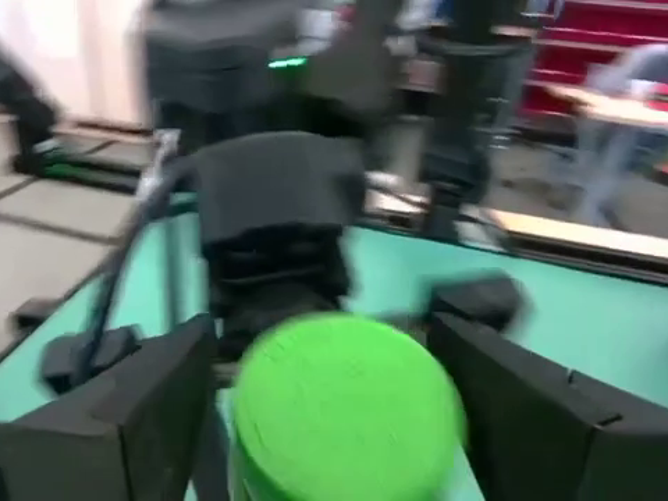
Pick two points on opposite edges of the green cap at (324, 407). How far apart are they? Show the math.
Physical size: about 4.1 cm
Endpoints: (234, 407), (459, 407)
Size in the image = 459 - 234 = 225 px
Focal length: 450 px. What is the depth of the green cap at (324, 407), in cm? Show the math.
Depth = focal length * physical size / size in the image = 450 * 4.1 / 225 = 8.2 cm
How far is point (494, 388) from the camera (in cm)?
7.8
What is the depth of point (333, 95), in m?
0.197
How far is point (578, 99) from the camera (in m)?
2.188
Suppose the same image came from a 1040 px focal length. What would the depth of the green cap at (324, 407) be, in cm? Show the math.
Depth = focal length * physical size / size in the image = 1040 * 4.1 / 225 = 19.0 cm
